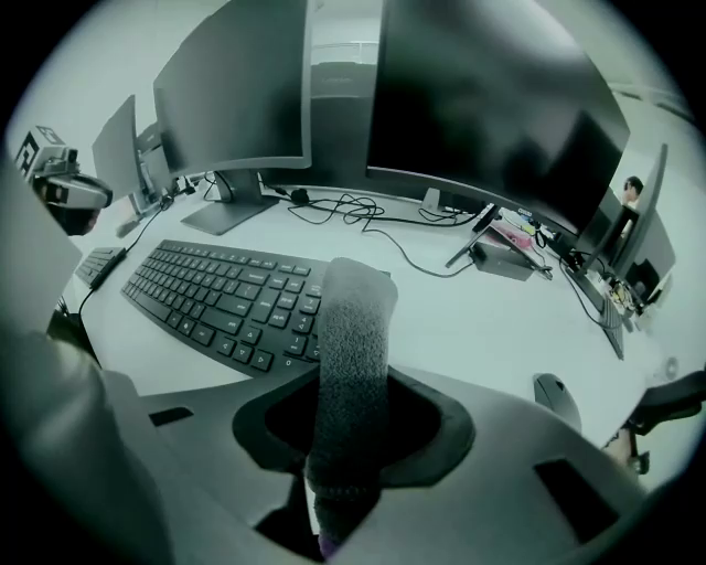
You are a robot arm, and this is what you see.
From the camera, how far is the point at 370,138 in meters?
0.171

The point at 276,237 closer than the point at 300,217?
yep

Depth estimate for the point at 311,268, please. Measure in meters.
0.182

the depth at the point at 249,243 in meters?
0.251

